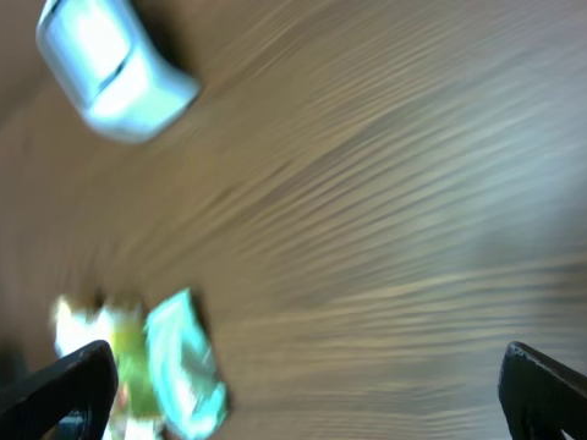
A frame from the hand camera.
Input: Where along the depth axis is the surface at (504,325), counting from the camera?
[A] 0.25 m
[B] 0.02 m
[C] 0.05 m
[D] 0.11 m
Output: A
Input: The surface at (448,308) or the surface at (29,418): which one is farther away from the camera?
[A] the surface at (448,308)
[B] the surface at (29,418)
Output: A
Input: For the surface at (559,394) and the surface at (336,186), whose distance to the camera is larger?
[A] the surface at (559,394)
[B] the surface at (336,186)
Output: B
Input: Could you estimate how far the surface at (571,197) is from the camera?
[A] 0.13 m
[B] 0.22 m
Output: B
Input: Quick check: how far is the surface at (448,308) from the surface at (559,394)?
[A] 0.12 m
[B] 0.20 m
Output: B
